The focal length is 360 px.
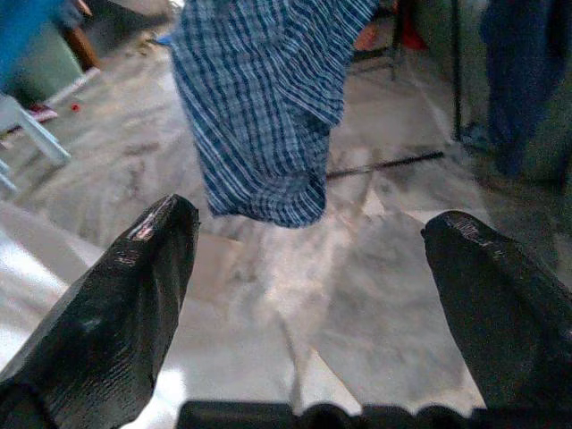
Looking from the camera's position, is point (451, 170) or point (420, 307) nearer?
point (420, 307)

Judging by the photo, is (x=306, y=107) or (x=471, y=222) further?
(x=306, y=107)

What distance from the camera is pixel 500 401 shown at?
0.231ft

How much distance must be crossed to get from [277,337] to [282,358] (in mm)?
51

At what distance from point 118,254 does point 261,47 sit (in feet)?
1.394

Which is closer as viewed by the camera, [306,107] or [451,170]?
[306,107]

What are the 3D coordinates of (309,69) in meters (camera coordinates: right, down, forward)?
(0.034, -0.198, 0.503)

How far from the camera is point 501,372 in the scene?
70mm

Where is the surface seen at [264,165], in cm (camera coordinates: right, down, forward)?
(-2.7, -5.9, 47.9)

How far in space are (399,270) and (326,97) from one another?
51.0cm

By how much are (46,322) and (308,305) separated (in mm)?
835

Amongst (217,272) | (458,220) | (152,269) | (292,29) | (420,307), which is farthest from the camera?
(217,272)

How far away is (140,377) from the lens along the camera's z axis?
6.6 cm

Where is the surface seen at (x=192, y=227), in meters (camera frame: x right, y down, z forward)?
(-0.025, 0.005, 0.098)

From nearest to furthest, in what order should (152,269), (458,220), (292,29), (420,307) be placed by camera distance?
(152,269) < (458,220) < (292,29) < (420,307)

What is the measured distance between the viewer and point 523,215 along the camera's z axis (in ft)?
2.901

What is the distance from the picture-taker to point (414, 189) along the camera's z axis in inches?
40.23

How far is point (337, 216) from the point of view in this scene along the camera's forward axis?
1.021 meters

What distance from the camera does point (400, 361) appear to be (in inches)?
28.83

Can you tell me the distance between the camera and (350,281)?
34.60 inches

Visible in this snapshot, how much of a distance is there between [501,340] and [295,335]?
2.598 feet

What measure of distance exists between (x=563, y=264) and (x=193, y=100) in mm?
855

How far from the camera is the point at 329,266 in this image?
3.014 ft
